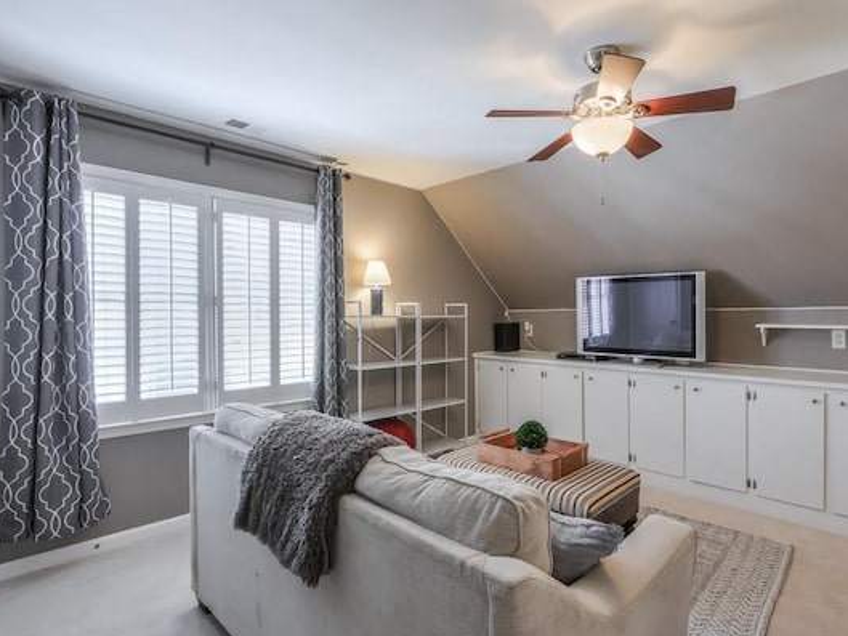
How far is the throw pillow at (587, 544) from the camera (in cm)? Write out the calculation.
Endpoints: (550, 535), (625, 535)
Actual span: about 19.9 cm
Span in the image = 625 - 550 = 75 px
Focal length: about 490 px
Depth = focal length * actual span / span in the image = 490 * 19.9 / 75 = 130.0 cm
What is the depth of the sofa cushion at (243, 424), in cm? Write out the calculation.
Endpoints: (213, 425), (281, 413)
Actual span: about 28.5 cm
Span in the image = sqrt((281 - 213)^2 + (425 - 413)^2) = 69 px
Depth = focal length * actual span / span in the image = 490 * 28.5 / 69 = 202.4 cm
